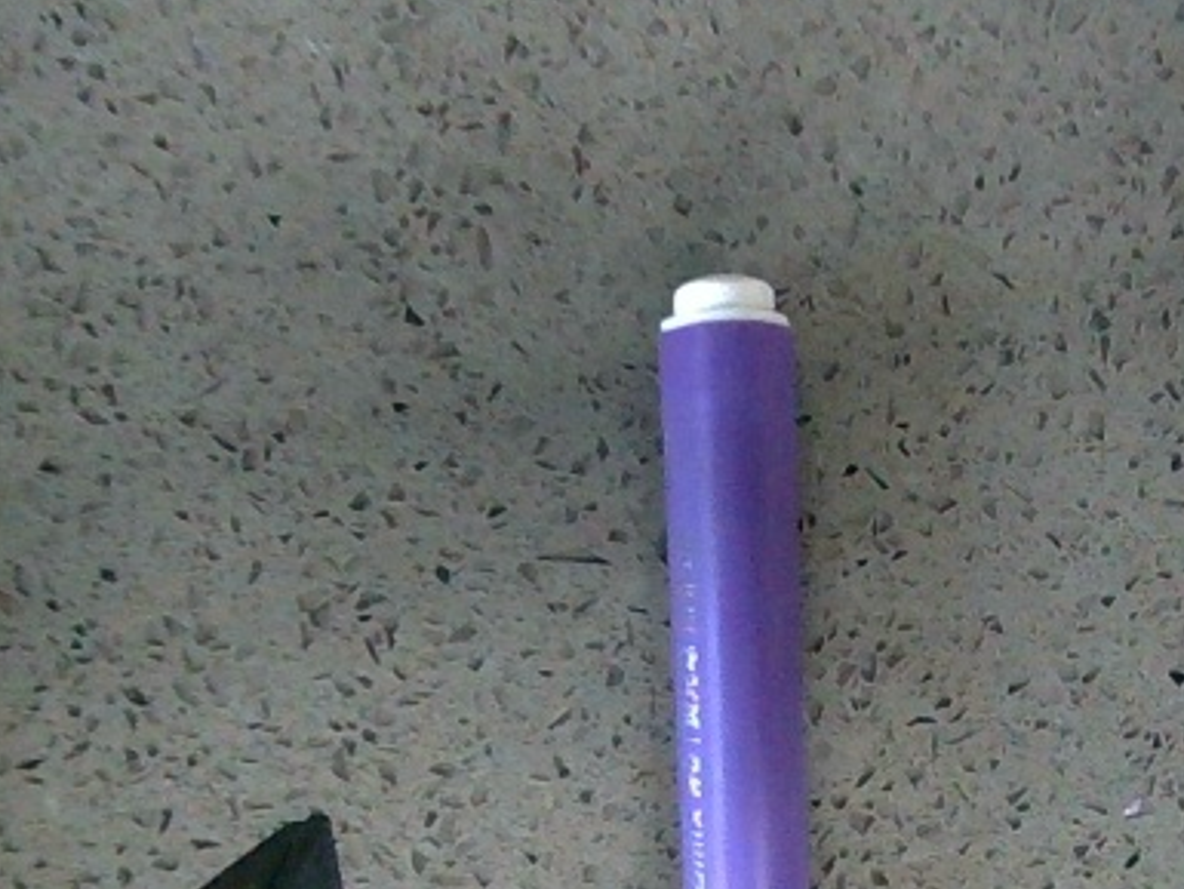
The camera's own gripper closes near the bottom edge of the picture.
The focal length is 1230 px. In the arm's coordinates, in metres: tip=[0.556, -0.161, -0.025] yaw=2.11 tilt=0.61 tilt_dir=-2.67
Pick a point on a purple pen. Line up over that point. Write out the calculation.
Purple pen: at (742, 752)
Going straight down, the gripper lands at: (763, 823)
Gap right in the image ≈ -0.003 m
Gap up in the image ≈ 0.009 m
Image right, in the arm's axes = (cos(yaw), sin(yaw)) = (cos(2.11), sin(2.11)) = (-0.513, 0.858)
Image up, in the arm's axes = (-sin(yaw), cos(yaw)) = (-0.858, -0.513)
Move = gap right × image right + gap up × image up = -0.003 × (-0.513, 0.858) + 0.009 × (-0.858, -0.513) = (-0.006, -0.007) m
Goal = tip + move = (0.556, -0.161) + (-0.006, -0.007) = (0.550, -0.168) m
Length of the move = √((-0.006)² + (-0.007)²) = 0.009 m
Already lined up (within 0.02 m)? 0.009 < 0.02, so yes
